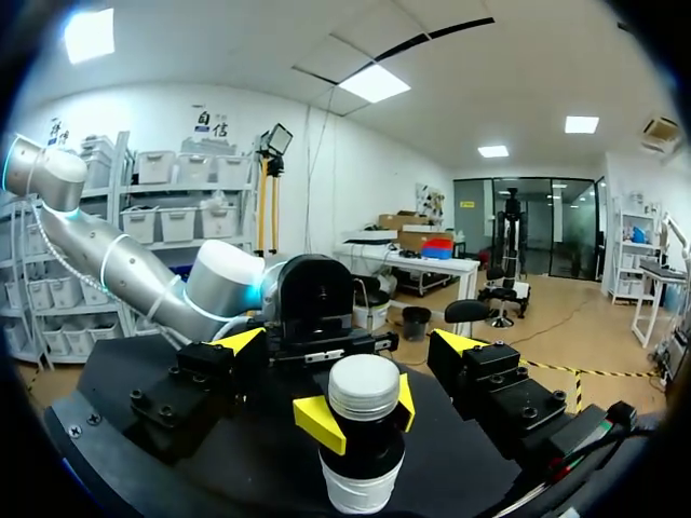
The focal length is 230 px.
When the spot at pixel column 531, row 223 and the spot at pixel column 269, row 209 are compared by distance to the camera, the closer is the spot at pixel column 269, row 209.
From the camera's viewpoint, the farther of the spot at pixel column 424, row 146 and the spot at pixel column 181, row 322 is the spot at pixel column 424, row 146.
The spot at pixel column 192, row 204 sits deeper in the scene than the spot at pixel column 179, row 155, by 0.26 m.
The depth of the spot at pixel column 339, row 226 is 2.69 m.
